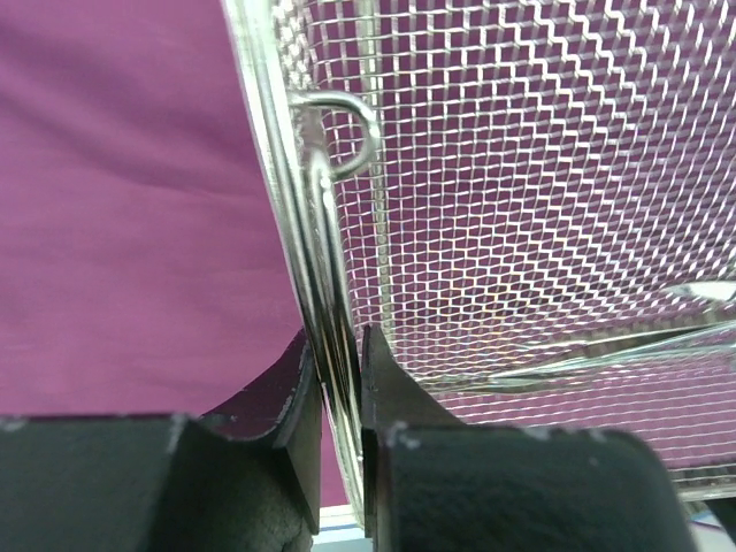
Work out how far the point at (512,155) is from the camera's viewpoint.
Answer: 18.3 centimeters
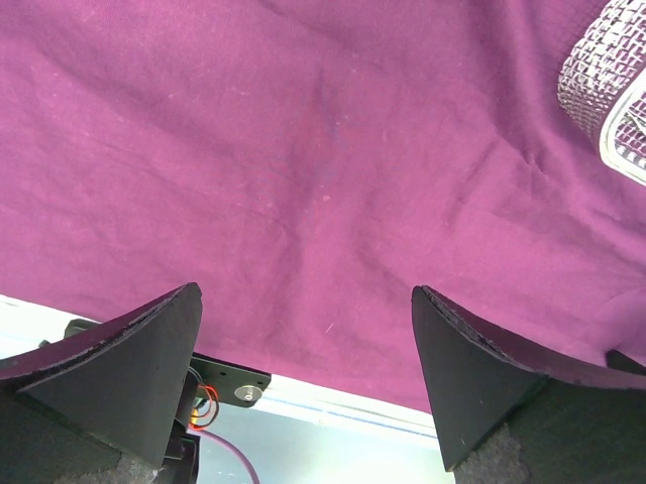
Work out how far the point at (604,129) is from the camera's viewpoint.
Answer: 18.1 centimeters
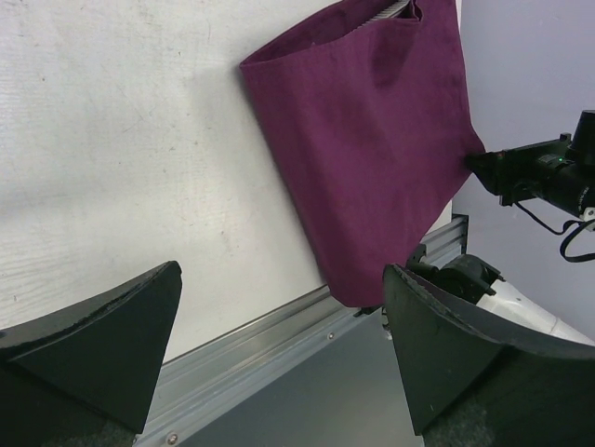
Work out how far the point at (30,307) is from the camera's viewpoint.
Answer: 24.9 centimeters
